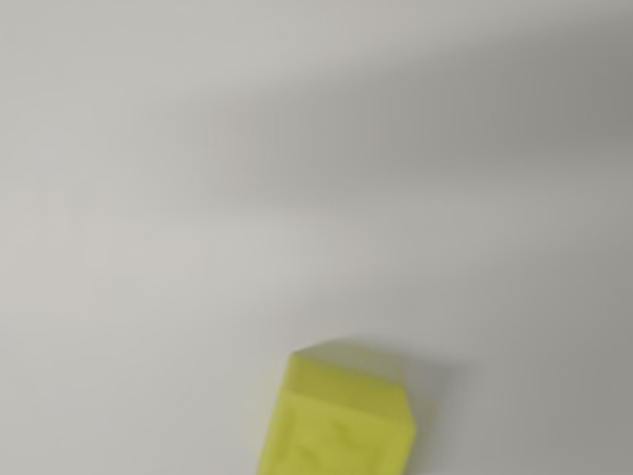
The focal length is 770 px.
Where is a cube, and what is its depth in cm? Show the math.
Position in the image: (342, 429)
Opposite edges: (269, 434), (401, 472)
Apparent size = √((401 - 269)² + (472 - 434)²) = 137 px
Physical size ≈ 5.5 cm
Depth = focal length · physical size / apparent size = 770 · 5.5 / 137 = 30.9 cm
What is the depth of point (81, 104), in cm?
31.7
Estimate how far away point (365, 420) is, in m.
0.298
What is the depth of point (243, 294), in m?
0.337
